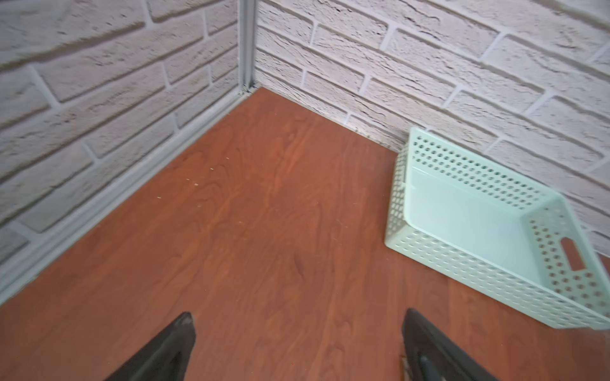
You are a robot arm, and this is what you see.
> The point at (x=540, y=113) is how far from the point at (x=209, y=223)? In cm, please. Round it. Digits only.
62
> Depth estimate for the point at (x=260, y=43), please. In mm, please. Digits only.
523
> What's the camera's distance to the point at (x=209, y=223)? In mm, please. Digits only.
326
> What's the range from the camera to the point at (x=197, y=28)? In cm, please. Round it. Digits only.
38
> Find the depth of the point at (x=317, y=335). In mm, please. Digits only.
277
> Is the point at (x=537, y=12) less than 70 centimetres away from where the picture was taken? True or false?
True.
